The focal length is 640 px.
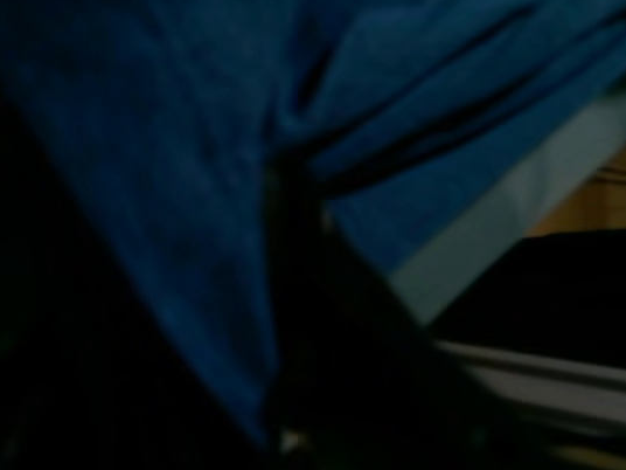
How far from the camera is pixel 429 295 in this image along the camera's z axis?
0.681 ft

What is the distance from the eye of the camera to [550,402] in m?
0.303

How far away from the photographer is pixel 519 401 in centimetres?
30.7

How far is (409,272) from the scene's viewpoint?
19.2cm

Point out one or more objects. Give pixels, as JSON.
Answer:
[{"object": "t-shirt", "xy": [176, 117]}]

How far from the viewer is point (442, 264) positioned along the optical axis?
0.704ft

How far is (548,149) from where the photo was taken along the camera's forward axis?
0.273m

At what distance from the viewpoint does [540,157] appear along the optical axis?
268 millimetres

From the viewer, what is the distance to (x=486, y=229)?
0.243 meters
